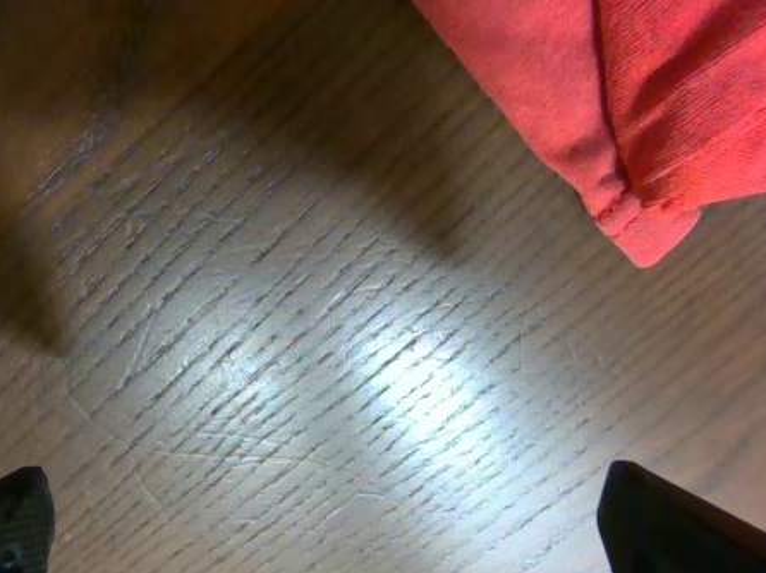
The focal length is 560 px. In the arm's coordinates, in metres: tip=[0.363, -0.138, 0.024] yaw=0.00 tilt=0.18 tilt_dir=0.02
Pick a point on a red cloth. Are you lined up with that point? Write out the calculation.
Red cloth: at (725, 114)
Where the gripper would land: (294, 396)
Gap right in the image ≈ 0.074 m
Gap up in the image ≈ 0.062 m
Image right, in the arm's axes = (cos(yaw), sin(yaw)) = (cos(0.00), sin(0.00)) = (1.000, 0.000)
Image up, in the arm's axes = (-sin(yaw), cos(yaw)) = (0.000, 1.000)
Move = gap right × image right + gap up × image up = 0.074 × (1.000, 0.000) + 0.062 × (0.000, 1.000) = (0.074, 0.062) m
Goal = tip + move = (0.363, -0.138) + (0.074, 0.062) = (0.437, -0.076) m
Distance to move = √(0.074² + 0.062²) = 0.097 m
Lined up (within 0.02 m)? 0.097 ≥ 0.02, so no
